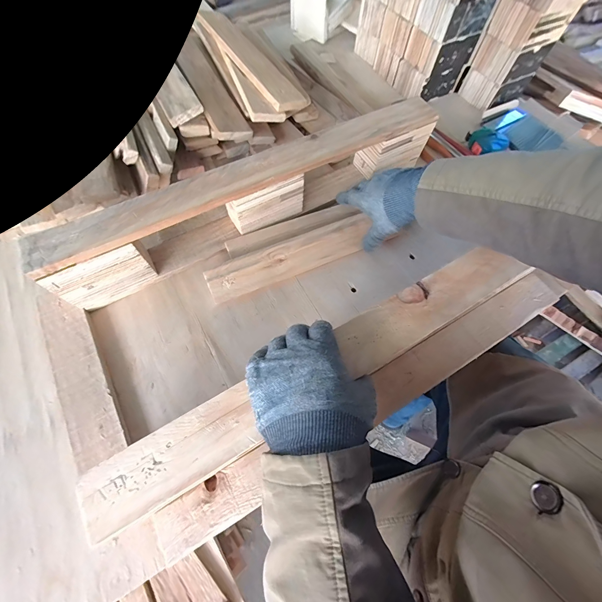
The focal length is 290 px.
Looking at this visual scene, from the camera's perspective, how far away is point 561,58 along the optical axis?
0.965 m

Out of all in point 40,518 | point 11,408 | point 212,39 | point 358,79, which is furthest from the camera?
point 358,79

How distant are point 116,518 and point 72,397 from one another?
20.4 centimetres

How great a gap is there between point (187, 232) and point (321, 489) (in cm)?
44.4

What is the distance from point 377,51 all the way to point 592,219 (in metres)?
0.710

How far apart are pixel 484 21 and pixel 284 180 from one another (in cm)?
56.8

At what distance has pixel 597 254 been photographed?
257mm

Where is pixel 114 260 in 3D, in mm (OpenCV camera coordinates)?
(-256, -55, 395)

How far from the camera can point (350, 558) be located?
0.198 m

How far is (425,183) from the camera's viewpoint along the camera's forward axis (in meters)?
0.354

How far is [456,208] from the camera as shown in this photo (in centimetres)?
33.8

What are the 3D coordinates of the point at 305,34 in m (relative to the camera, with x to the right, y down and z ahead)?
(0.013, -0.749, 0.807)

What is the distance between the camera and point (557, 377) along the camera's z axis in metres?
0.438

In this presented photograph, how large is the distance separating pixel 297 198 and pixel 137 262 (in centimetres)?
26.7

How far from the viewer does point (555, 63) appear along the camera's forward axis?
956mm

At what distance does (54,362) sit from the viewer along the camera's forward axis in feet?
1.318

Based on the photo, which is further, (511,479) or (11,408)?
(11,408)

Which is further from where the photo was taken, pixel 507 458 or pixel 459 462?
pixel 459 462

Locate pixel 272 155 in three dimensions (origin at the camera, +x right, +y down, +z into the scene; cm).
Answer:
(-4.3, -22.2, 43.7)

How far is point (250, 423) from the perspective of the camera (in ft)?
0.921

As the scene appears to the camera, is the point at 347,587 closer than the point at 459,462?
Yes

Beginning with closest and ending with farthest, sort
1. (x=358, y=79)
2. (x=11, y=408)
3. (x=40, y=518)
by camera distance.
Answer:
(x=40, y=518)
(x=11, y=408)
(x=358, y=79)

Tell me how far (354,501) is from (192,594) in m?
0.720
